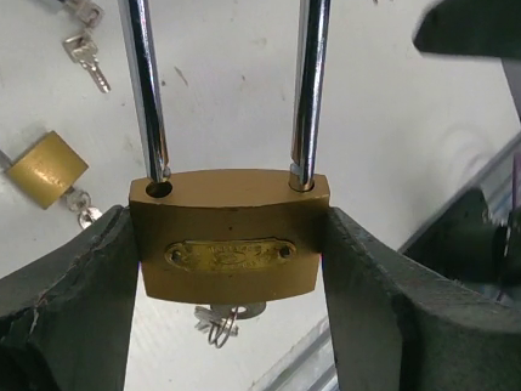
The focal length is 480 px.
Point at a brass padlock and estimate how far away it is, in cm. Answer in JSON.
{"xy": [225, 236], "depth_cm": 13.2}
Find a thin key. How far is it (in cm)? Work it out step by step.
Location: (79, 45)
Endpoints: (74, 36), (106, 91)
Span in pixels = √((106 - 74)² + (91 - 36)²) = 64 px
Real span ≈ 4.0 cm
Depth = focal length · real span / span in pixels = 480 · 4.0 / 64 = 30.0 cm
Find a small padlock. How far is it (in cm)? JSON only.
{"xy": [50, 166], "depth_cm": 27.6}
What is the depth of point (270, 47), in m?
0.402
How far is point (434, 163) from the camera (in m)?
0.525
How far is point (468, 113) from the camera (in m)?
0.578
